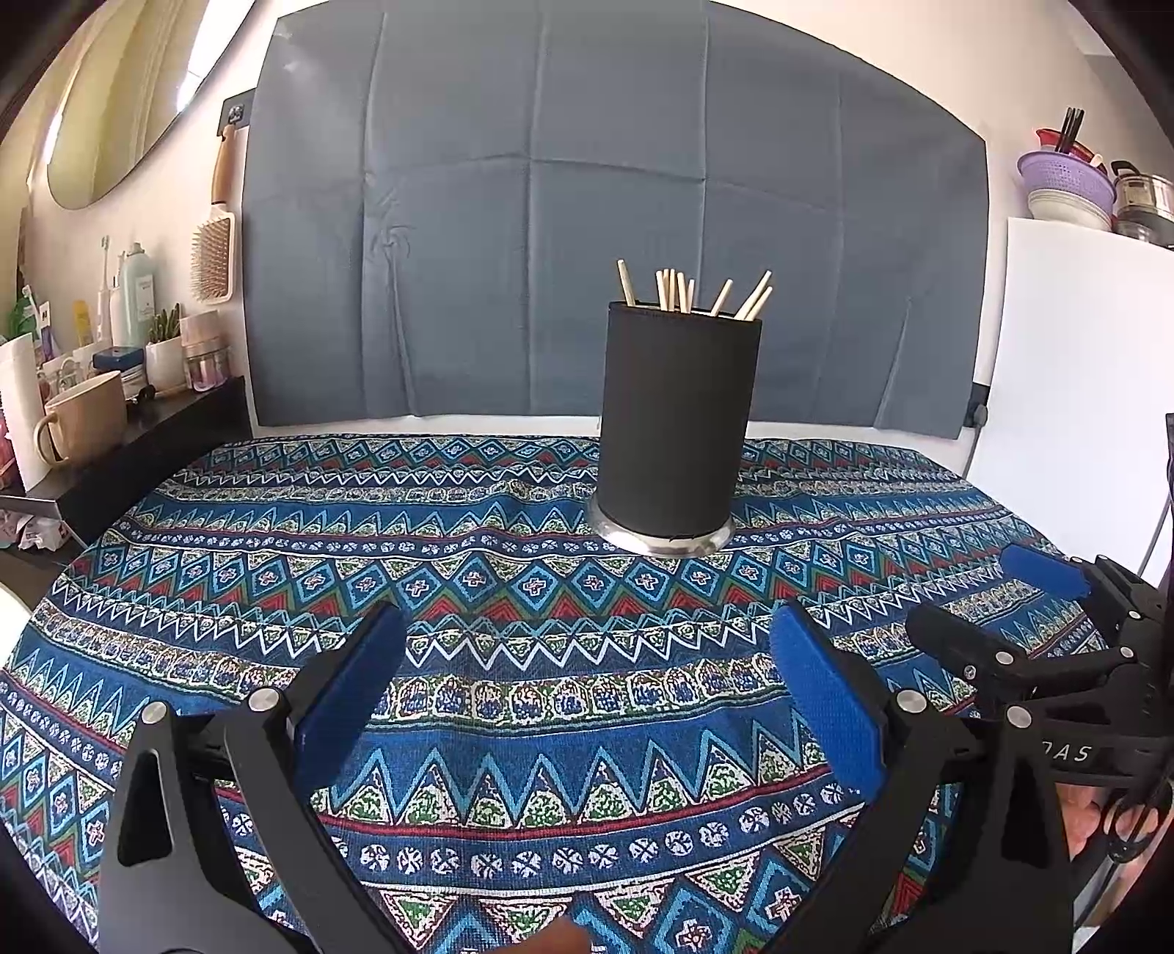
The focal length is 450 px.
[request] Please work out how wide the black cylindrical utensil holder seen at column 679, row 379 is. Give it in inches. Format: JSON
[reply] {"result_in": 3.9}
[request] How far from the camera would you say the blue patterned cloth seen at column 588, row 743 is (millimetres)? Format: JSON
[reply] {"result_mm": 174}
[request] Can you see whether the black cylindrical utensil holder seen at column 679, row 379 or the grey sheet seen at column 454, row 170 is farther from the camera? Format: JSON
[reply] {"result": "grey sheet"}
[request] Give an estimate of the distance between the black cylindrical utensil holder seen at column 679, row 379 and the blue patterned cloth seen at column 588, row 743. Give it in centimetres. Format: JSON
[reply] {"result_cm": 20.8}
